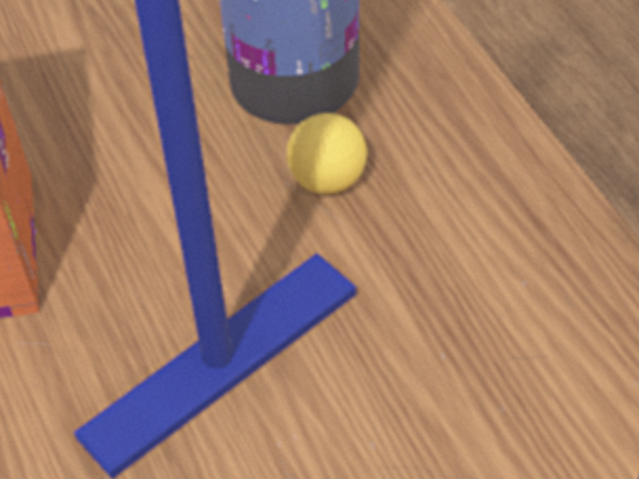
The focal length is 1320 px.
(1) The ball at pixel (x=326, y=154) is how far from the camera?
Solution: Approximately 27.6 inches.
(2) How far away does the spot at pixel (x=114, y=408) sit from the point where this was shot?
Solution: It's about 25.2 inches away.
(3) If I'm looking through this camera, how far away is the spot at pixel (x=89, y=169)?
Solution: Somewhere near 29.5 inches.
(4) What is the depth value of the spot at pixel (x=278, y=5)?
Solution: 27.2 inches or so.
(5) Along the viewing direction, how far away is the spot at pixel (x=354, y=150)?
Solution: It's 27.8 inches away.
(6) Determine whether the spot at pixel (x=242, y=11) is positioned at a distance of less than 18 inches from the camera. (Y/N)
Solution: N
